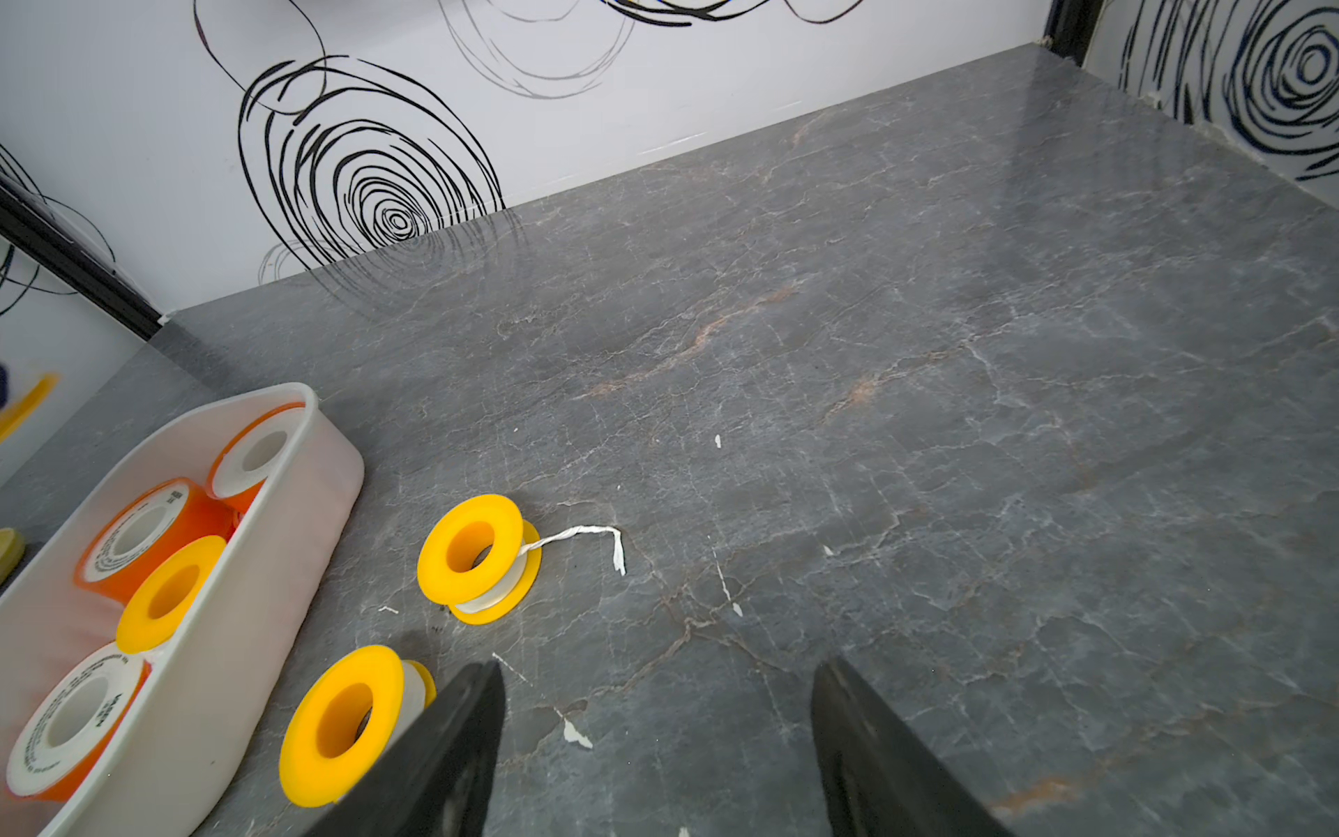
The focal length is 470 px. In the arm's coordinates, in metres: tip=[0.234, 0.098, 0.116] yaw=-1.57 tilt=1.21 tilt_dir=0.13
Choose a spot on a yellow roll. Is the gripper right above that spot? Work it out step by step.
Yellow roll: at (374, 690)
Spot straight below the gripper: (750, 769)
Offset right in the picture ~ -0.160 m
Offset up in the picture ~ 0.027 m
Picture right, in the arm's axes = (cos(yaw), sin(yaw)) = (cos(-1.57), sin(-1.57)) = (0.001, -1.000)
Picture up, in the arm's axes = (-sin(yaw), cos(yaw)) = (1.000, 0.001)
Move = offset right * picture right + offset up * picture up = -0.160 * (0.001, -1.000) + 0.027 * (1.000, 0.001) = (0.027, 0.160) m
New position = tip + move = (0.234, 0.098) + (0.027, 0.160) = (0.261, 0.258) m
Length of the move = sqrt(0.027**2 + 0.160**2) = 0.162 m
Lined up (within 0.02 m)? 0.162 >= 0.02, so no
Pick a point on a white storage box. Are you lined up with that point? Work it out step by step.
White storage box: at (160, 777)
Spot straight below the gripper: (750, 769)
Offset right in the picture ~ -0.238 m
Offset up in the picture ~ -0.004 m
Picture right, in the arm's axes = (cos(yaw), sin(yaw)) = (cos(-1.57), sin(-1.57)) = (0.001, -1.000)
Picture up, in the arm's axes = (-sin(yaw), cos(yaw)) = (1.000, 0.001)
Move = offset right * picture right + offset up * picture up = -0.238 * (0.001, -1.000) + (-0.004) * (1.000, 0.001) = (-0.004, 0.238) m
New position = tip + move = (0.234, 0.098) + (-0.004, 0.238) = (0.230, 0.336) m
Length of the move = sqrt((-0.004)**2 + 0.238**2) = 0.238 m
Lined up (within 0.02 m)? 0.238 >= 0.02, so no
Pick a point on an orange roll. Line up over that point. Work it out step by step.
Orange roll: at (174, 513)
Spot straight below the gripper: (750, 769)
Offset right in the picture ~ -0.323 m
Offset up in the picture ~ 0.118 m
Picture right, in the arm's axes = (cos(yaw), sin(yaw)) = (cos(-1.57), sin(-1.57)) = (0.001, -1.000)
Picture up, in the arm's axes = (-sin(yaw), cos(yaw)) = (1.000, 0.001)
Move = offset right * picture right + offset up * picture up = -0.323 * (0.001, -1.000) + 0.118 * (1.000, 0.001) = (0.118, 0.323) m
New position = tip + move = (0.234, 0.098) + (0.118, 0.323) = (0.352, 0.421) m
Length of the move = sqrt(0.118**2 + 0.323**2) = 0.344 m
Lined up already (within 0.02 m)? 0.344 >= 0.02, so no
